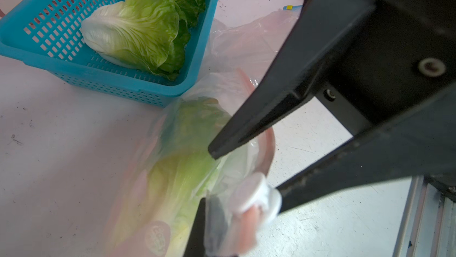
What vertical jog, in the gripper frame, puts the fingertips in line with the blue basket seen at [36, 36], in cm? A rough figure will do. up by 5 cm
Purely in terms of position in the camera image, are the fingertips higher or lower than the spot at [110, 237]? higher
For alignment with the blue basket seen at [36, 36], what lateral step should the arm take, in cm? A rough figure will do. left by 25 cm
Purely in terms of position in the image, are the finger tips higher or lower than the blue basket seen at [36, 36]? lower
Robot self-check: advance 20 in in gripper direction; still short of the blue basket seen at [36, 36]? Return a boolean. false
